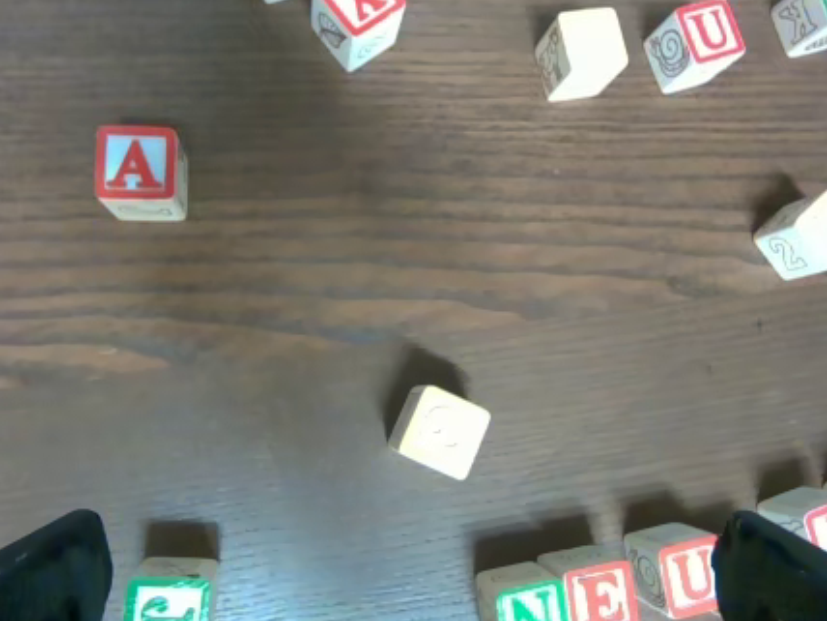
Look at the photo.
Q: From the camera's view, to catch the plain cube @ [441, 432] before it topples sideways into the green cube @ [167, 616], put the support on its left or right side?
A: left
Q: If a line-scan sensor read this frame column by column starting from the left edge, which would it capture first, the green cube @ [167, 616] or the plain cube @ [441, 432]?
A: the green cube
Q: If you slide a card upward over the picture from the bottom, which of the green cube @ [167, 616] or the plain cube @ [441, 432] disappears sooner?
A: the green cube
